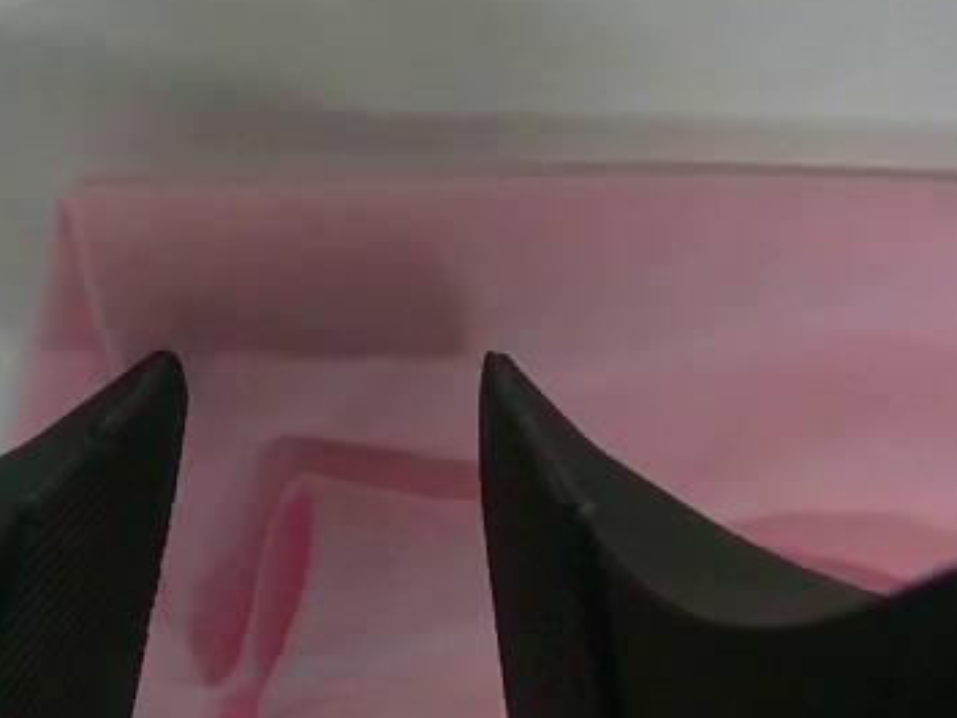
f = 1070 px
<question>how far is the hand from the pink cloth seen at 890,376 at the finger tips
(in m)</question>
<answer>around 0.11 m</answer>
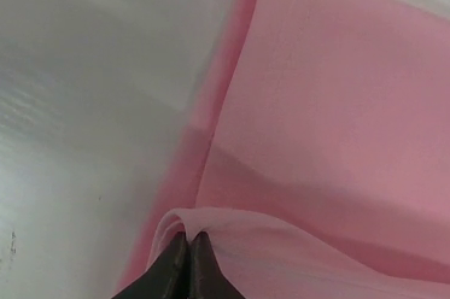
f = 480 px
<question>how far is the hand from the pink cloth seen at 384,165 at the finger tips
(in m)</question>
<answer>around 0.09 m</answer>
